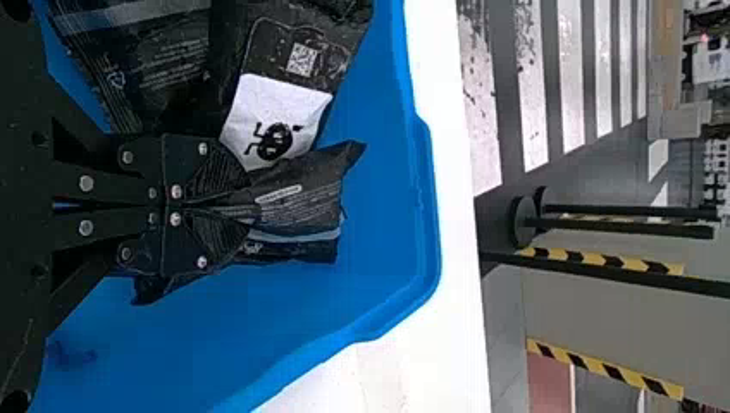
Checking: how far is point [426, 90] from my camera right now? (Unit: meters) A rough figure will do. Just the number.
0.36
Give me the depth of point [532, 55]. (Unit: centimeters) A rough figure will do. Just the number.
236
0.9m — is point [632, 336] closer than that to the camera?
No.
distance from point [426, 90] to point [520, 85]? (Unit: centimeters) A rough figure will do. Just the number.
217
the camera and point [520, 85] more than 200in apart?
No.
